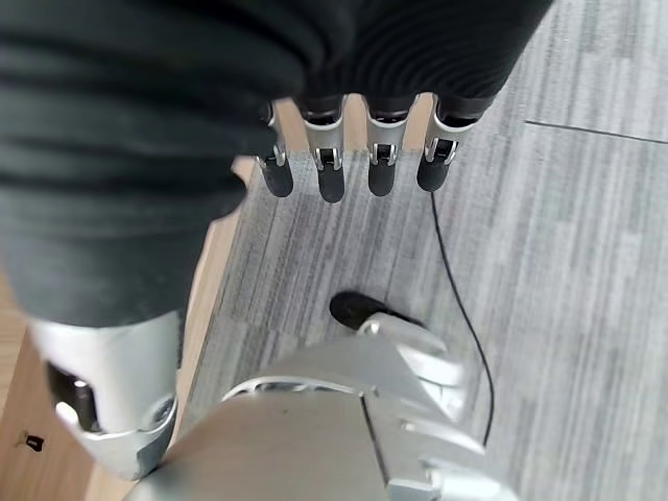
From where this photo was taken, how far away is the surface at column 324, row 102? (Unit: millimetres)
I'd say 115 millimetres.

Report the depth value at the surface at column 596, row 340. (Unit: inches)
Close to 20.6 inches.

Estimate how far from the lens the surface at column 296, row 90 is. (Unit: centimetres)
Around 6.3 centimetres.

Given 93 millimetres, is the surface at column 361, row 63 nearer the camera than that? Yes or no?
Yes

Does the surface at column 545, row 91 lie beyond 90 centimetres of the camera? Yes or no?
No

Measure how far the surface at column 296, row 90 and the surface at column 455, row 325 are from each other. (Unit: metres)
Roughly 0.570 metres.

